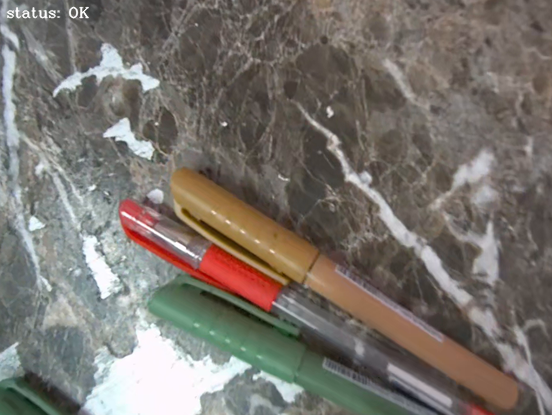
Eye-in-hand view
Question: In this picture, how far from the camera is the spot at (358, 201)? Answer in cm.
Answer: Around 14 cm

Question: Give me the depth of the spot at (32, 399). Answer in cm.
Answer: Around 16 cm

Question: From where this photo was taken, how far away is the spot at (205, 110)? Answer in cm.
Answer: Around 16 cm

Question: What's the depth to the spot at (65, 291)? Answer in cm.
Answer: Around 17 cm

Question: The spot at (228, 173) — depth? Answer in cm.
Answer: Around 15 cm

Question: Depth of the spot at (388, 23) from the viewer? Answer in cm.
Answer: Around 14 cm

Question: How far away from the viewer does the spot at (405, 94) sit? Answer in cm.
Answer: Around 14 cm

